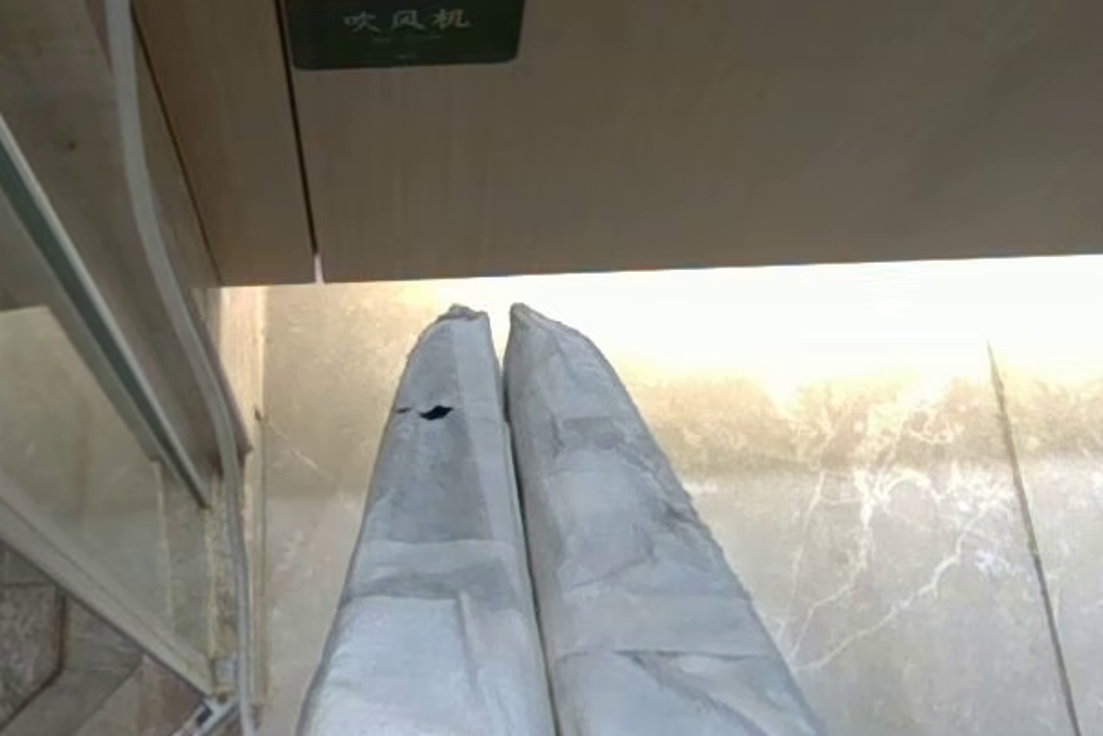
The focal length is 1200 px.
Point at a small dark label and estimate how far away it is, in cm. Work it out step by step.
Pixel: (428, 26)
Edge pixels: (289, 32), (520, 23)
Size in the image = sqrt((520 - 289)^2 + (32 - 23)^2) = 231 px
Physical size ≈ 9.7 cm
Distance = focal length * physical size / size in the image = 1200 * 9.7 / 231 = 50.4 cm
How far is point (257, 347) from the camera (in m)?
0.94
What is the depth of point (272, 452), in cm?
93.3
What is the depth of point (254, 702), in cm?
85.9
